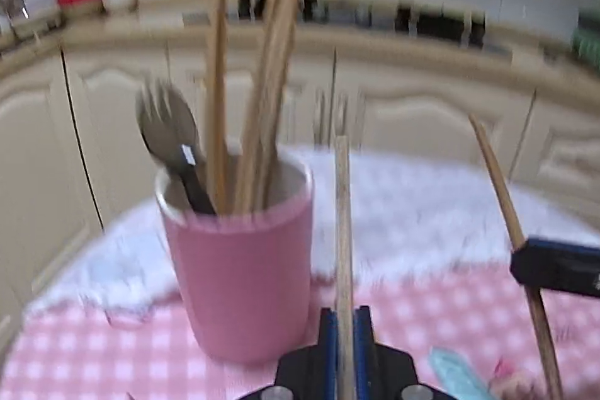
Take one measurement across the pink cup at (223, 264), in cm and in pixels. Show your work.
Real size ≈ 7.1 cm
Edge pixels: (176, 272), (310, 252)
Apparent size = √((310 − 176)² + (272 − 252)²) = 135 px
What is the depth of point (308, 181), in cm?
19.2
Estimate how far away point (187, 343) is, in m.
0.231
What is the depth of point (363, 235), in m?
0.331
